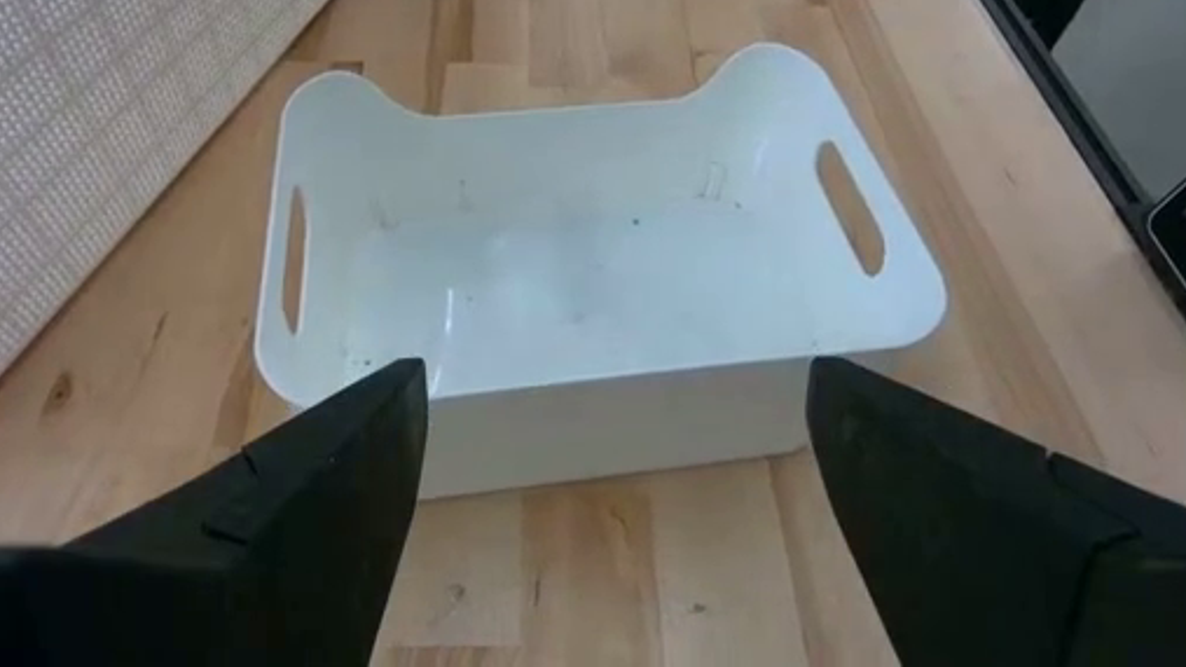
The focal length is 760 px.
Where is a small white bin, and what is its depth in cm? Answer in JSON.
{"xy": [595, 282], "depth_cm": 31.5}
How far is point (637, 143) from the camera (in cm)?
31.7
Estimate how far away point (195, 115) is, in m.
0.346
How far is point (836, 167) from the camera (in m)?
0.301
